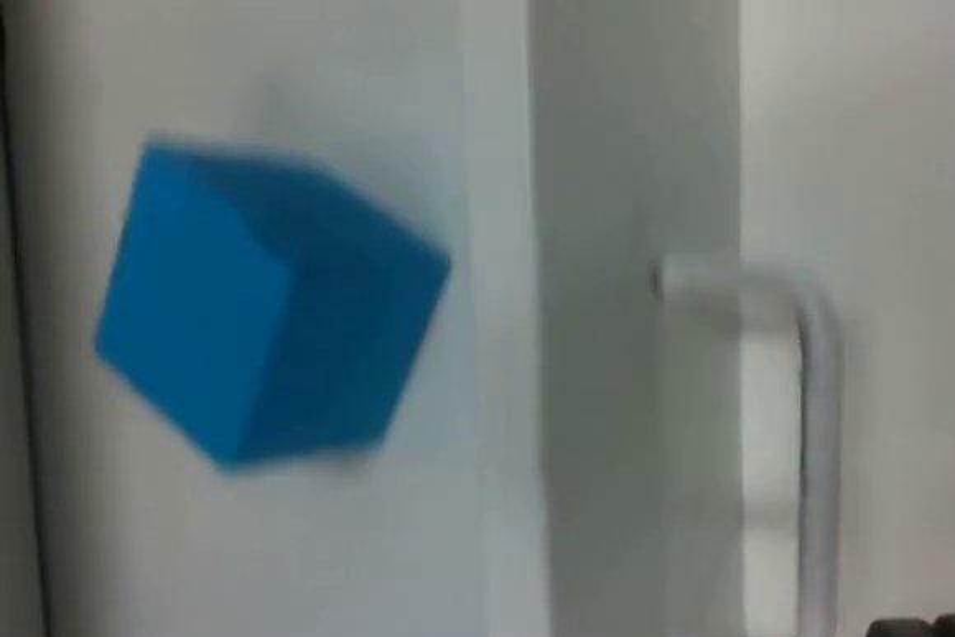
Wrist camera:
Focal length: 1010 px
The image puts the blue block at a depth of 7.9 inches.
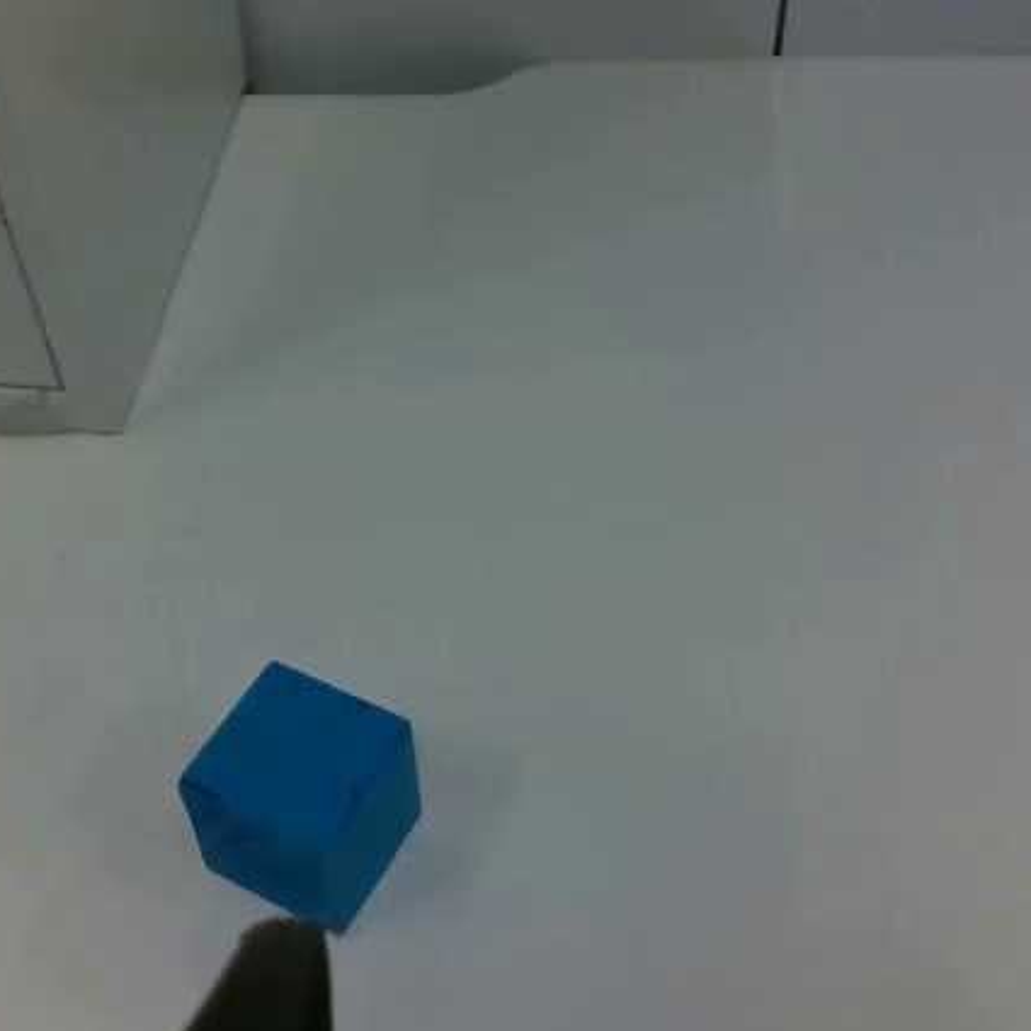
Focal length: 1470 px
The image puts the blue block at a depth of 16.2 inches.
